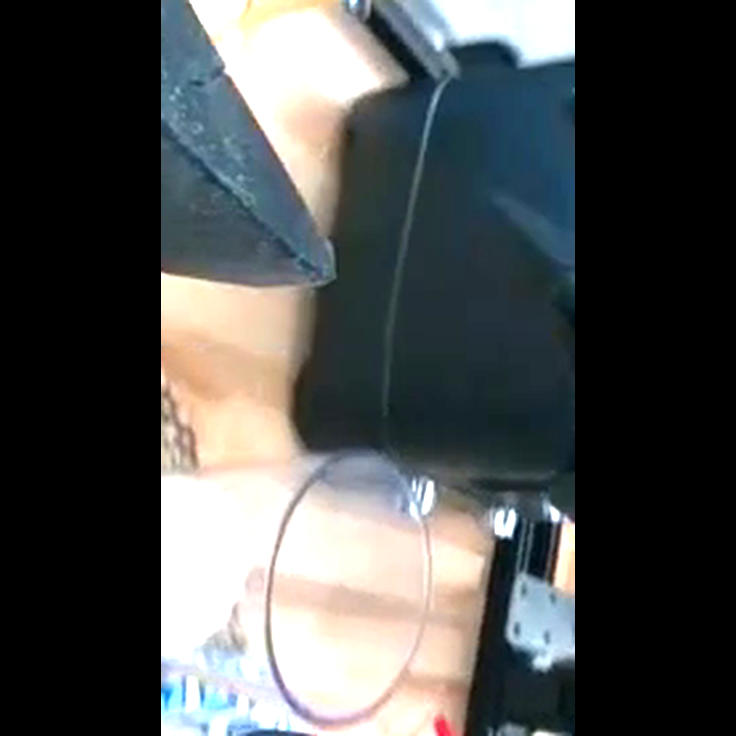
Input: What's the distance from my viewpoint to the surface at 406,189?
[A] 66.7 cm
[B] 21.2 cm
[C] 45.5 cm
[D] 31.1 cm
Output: C
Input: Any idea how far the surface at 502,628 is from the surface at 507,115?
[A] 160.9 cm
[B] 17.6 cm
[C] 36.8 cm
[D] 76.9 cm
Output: C
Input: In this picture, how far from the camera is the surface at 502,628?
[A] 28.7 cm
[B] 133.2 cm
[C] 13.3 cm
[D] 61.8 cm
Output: D
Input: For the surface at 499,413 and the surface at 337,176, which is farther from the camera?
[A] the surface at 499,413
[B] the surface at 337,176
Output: B
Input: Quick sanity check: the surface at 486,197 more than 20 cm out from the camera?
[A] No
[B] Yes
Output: B
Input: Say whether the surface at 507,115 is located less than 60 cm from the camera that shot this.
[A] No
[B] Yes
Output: B
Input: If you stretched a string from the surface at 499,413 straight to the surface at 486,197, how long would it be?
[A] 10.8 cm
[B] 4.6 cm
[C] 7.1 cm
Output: A
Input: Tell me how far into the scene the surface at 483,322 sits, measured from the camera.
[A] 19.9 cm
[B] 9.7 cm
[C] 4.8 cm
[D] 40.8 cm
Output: D
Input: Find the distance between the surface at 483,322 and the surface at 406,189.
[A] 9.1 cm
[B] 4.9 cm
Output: A
